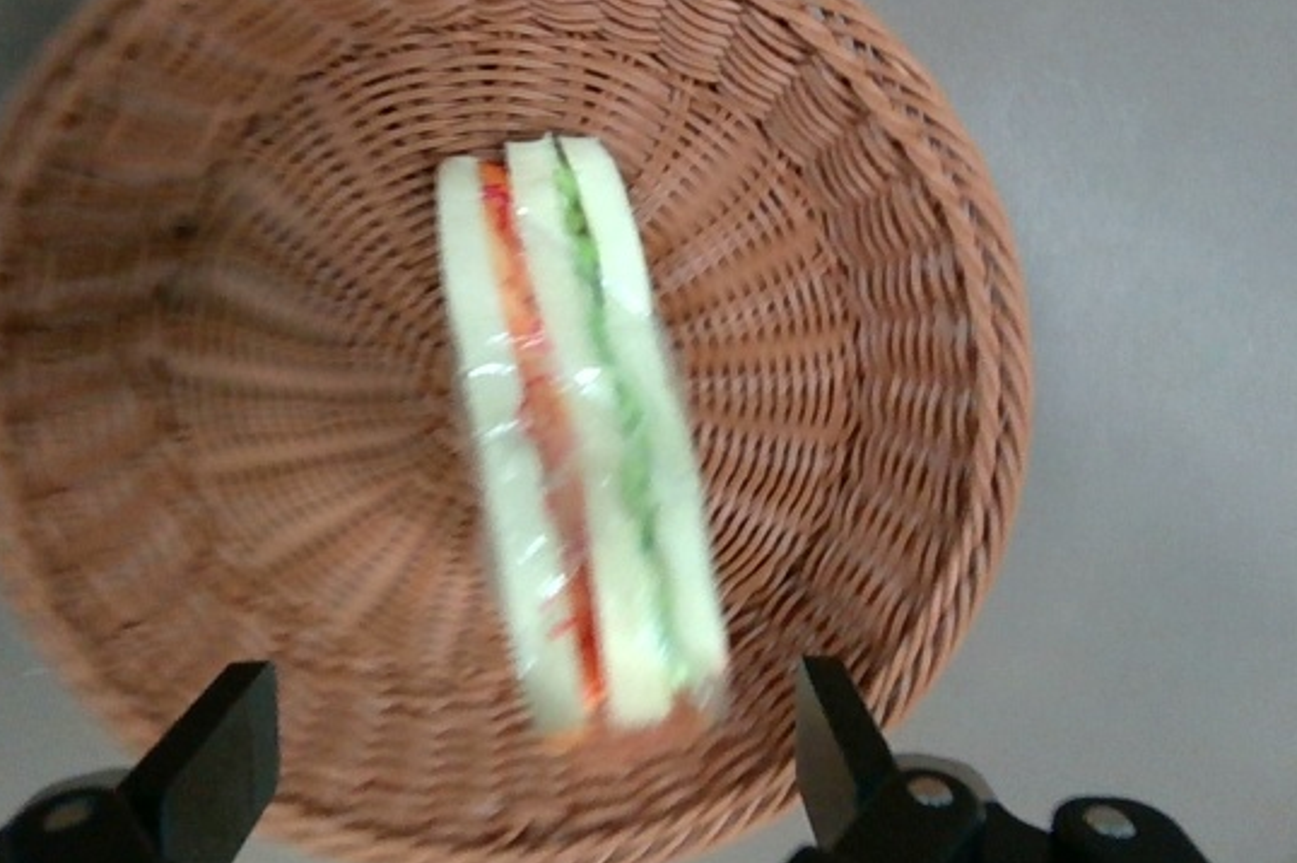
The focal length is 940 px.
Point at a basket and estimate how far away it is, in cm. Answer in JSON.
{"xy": [177, 321], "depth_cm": 28.3}
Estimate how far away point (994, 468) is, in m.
0.256
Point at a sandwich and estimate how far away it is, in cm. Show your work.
Pixel: (574, 437)
Edges: (523, 143), (636, 732)
Span in the image = √((636 - 523)² + (732 - 143)²) = 600 px
Real span ≈ 14.5 cm
Distance from the camera = focal length × real span / span in the image = 940 × 14.5 / 600 = 22.7 cm
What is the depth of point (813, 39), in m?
0.231
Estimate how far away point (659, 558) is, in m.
0.207
